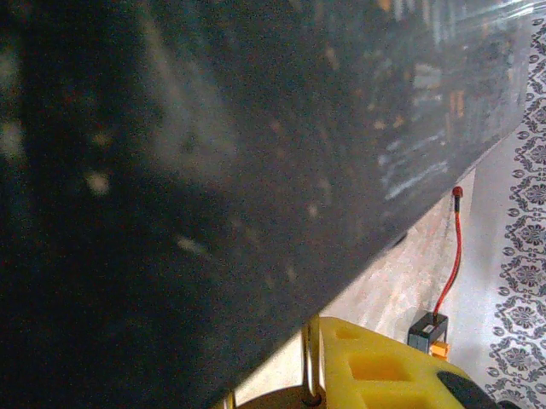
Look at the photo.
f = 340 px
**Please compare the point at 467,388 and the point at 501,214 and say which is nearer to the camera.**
The point at 467,388.

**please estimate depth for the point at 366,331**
79 millimeters.

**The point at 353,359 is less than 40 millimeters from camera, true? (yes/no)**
No.

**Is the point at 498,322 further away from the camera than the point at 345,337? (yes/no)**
Yes.

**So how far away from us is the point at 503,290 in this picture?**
496 millimeters.

